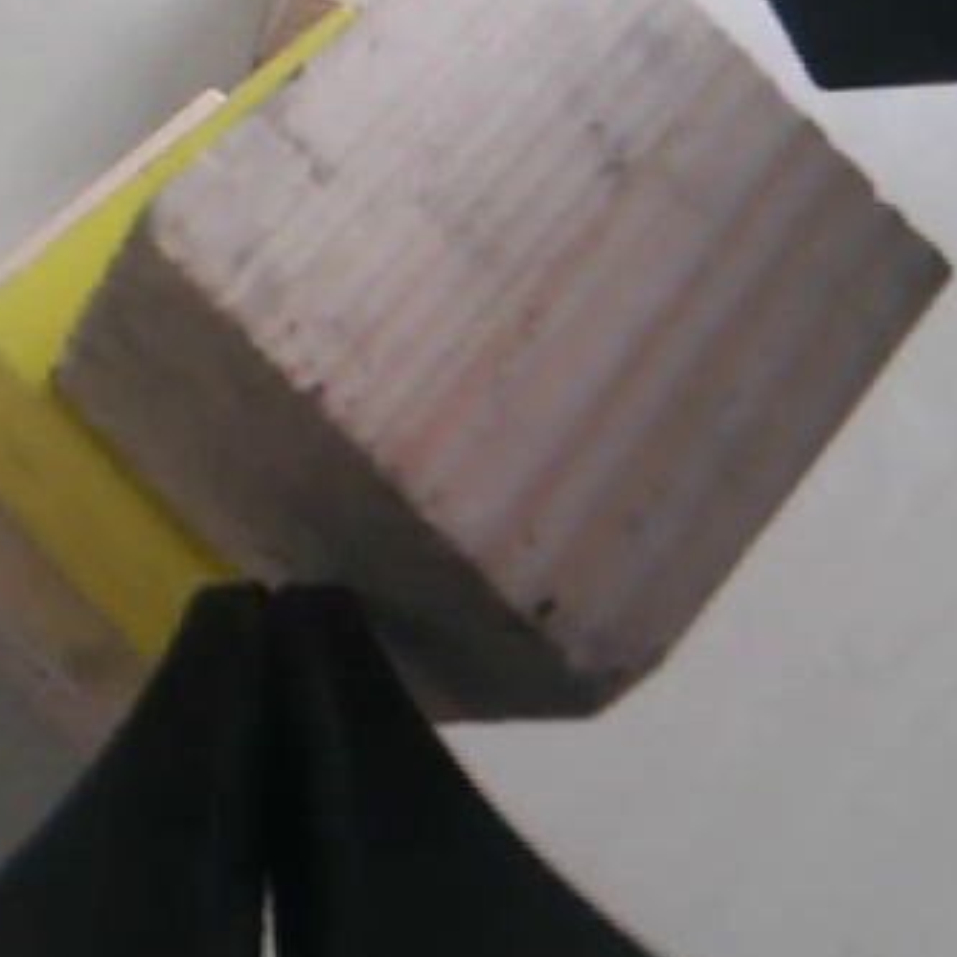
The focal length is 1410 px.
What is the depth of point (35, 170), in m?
0.298
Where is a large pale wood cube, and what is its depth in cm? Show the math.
Pixel: (501, 323)
Opposite edges: (277, 99), (736, 558)
Size in the image = √((736 - 277)² + (558 - 99)²) = 649 px
True size ≈ 4.8 cm
Depth = focal length · true size / size in the image = 1410 · 4.8 / 649 = 10.4 cm
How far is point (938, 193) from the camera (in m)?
0.361
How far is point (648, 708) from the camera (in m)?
0.303
